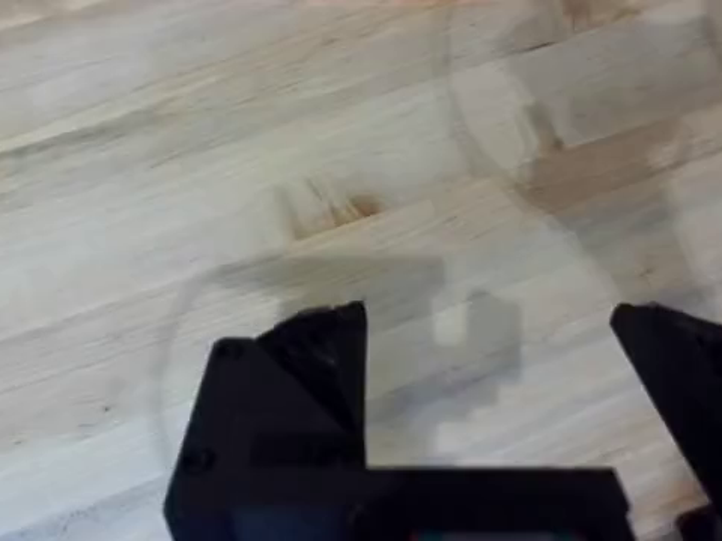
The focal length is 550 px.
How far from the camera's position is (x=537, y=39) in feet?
1.524

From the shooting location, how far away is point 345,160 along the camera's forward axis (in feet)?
1.460

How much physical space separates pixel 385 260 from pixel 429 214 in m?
0.053

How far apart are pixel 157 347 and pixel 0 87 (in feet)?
0.771

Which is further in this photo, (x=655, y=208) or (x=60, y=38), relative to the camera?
(x=655, y=208)

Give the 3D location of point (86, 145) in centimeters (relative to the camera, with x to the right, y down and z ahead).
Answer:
(-21.4, -9.8, 43.0)

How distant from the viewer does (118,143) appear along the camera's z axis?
43.2 cm

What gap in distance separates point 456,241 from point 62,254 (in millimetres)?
309

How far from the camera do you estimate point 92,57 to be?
0.434 metres

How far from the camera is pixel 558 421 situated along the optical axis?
0.445 m

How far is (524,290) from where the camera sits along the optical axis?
0.450 meters

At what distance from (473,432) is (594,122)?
0.279 m

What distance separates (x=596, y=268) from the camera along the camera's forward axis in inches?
17.95

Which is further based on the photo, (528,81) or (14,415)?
(528,81)

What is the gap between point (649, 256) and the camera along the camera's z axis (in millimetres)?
460

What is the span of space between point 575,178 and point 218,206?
11.60 inches

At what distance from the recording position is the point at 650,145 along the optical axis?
466mm

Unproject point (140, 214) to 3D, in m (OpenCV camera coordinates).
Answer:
(-0.172, -0.044, 0.430)

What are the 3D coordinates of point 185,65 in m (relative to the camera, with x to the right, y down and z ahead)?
(-0.140, -0.164, 0.440)

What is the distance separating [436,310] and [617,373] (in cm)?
16.0
